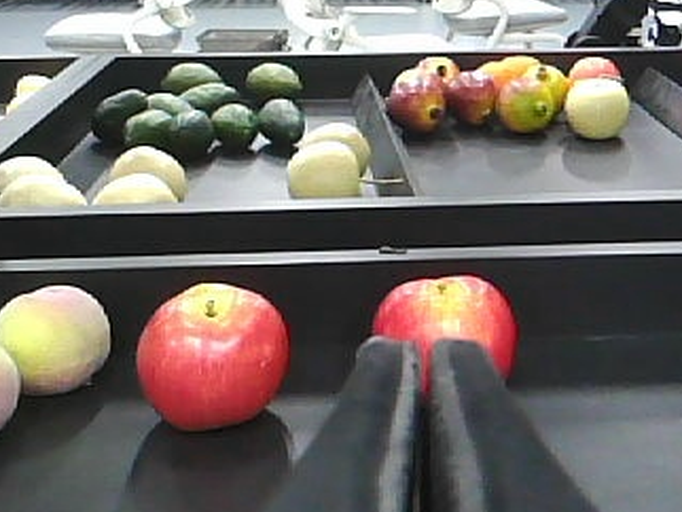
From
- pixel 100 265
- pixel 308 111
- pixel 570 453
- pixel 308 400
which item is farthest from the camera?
pixel 308 111

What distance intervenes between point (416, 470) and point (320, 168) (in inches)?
36.98

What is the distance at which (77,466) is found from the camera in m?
0.686

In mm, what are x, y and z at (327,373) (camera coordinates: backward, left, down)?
(-785, 10, 86)

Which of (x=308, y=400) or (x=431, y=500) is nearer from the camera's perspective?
(x=431, y=500)

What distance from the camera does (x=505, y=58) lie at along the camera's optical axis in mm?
1536

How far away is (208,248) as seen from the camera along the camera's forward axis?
91.4 cm

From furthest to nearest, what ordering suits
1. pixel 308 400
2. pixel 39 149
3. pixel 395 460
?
pixel 39 149 → pixel 308 400 → pixel 395 460

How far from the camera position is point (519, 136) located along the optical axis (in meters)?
1.356

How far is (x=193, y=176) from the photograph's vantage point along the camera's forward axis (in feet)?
4.009

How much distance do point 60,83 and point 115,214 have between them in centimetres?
55.5

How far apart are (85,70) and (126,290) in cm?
74.0

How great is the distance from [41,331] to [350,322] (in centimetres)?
22.2

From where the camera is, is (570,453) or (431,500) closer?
(431,500)

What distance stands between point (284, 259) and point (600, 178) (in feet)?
1.679

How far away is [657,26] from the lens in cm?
216.3

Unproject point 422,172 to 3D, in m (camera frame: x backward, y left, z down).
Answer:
(-1.214, -0.094, -0.097)

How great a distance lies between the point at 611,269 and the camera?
2.623 ft

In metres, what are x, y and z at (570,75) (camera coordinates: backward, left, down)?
(-1.451, -0.325, -0.256)

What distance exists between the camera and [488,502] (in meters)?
0.084

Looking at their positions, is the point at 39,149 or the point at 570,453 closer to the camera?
the point at 570,453

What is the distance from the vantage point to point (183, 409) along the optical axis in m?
0.686

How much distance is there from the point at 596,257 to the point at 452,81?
0.641 meters
